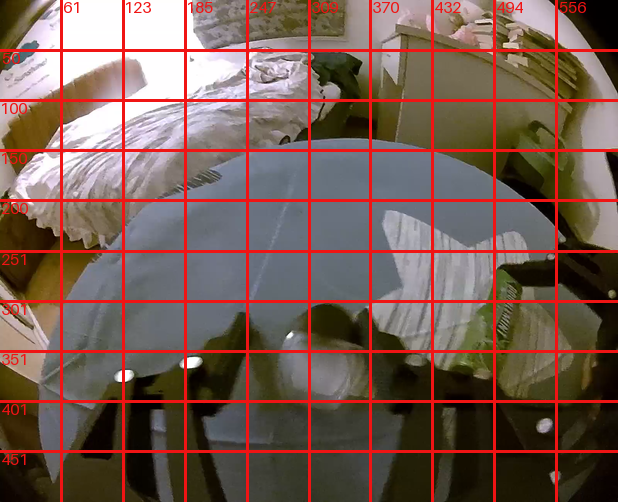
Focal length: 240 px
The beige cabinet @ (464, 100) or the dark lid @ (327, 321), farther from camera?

Looks like the beige cabinet.

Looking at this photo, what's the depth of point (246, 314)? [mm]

Its depth is about 130mm.

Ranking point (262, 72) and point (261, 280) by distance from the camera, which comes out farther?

Point (262, 72) is more distant.

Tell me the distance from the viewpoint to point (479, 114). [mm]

Approximately 426mm.

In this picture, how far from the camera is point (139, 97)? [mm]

That's 1312mm.

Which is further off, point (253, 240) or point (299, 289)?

Point (253, 240) sits farther back.

